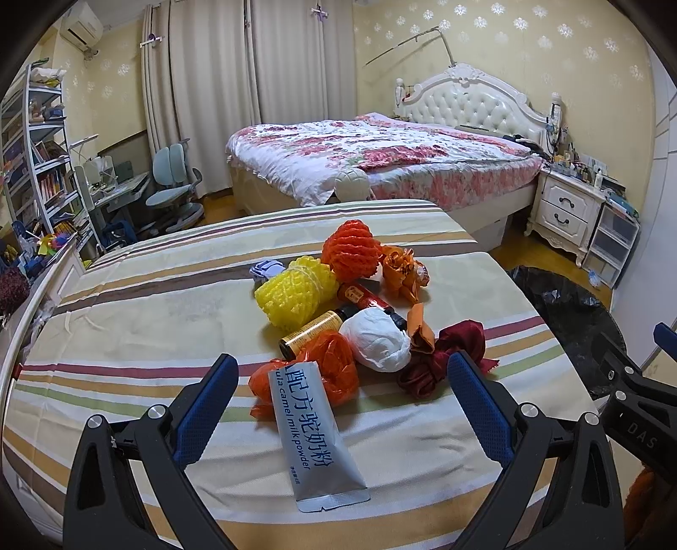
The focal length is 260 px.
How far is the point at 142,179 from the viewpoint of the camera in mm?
1605

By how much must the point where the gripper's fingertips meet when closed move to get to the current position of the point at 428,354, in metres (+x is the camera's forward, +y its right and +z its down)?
(0.036, 0.059, 0.013)

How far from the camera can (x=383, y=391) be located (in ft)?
0.569

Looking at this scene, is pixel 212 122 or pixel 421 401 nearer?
pixel 421 401

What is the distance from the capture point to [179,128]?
1.882 metres

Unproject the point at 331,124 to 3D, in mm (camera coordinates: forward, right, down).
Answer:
(1983, -91, -1411)

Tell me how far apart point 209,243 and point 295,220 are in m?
0.145

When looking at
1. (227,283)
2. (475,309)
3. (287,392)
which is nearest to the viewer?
(287,392)

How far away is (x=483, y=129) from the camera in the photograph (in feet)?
5.703

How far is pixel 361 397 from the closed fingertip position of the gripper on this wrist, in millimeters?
62

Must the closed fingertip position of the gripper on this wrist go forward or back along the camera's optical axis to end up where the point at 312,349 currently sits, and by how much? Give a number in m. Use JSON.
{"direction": "forward", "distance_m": 0.027}

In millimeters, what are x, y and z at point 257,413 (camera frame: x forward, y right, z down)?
(154, -57, 88)

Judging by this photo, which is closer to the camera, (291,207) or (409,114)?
(291,207)

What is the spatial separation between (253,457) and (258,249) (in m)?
0.266

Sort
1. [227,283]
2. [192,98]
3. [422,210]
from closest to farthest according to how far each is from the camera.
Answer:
[227,283] < [422,210] < [192,98]

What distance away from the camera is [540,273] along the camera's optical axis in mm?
381

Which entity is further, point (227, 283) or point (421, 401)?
point (227, 283)

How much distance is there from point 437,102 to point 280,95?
1.675m

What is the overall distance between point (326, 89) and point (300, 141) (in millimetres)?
2083

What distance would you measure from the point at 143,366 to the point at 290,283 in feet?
0.567

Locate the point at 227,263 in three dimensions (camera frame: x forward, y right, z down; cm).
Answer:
(31.9, -15.2, -2.7)

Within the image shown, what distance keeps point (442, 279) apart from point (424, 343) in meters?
0.126

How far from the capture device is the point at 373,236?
13.77 inches

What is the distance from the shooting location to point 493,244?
1428 millimetres

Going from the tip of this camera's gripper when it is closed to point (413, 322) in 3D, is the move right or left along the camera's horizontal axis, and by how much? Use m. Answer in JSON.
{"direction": "right", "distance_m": 0.049}

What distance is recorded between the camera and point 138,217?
2.006 meters

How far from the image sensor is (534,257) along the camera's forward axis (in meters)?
1.382
